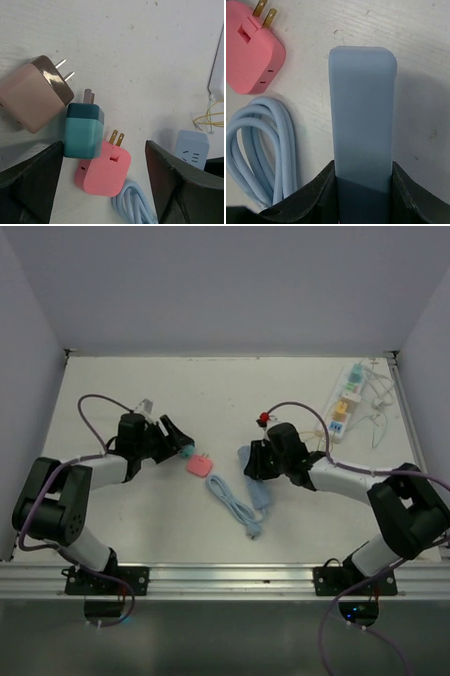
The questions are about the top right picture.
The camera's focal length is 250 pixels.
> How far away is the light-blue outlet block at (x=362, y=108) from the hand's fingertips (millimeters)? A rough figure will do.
54 mm
